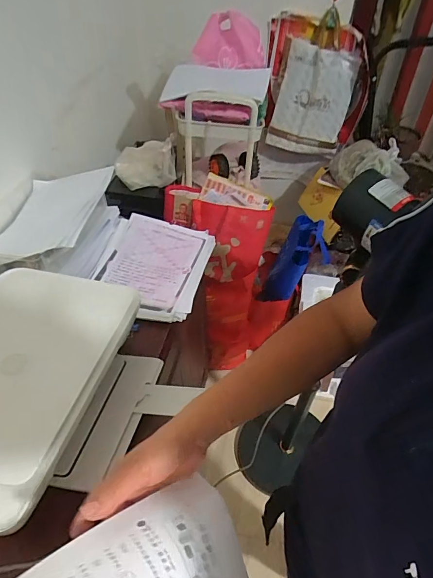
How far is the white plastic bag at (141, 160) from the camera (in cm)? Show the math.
Edges: (114, 164), (175, 164)
True size ≈ 19.0 cm
Size in pixels = 175 - 114 = 61 px
Focal length ≈ 380 px
Distance = focal length · true size / size in pixels = 380 · 19.0 / 61 = 118.4 cm
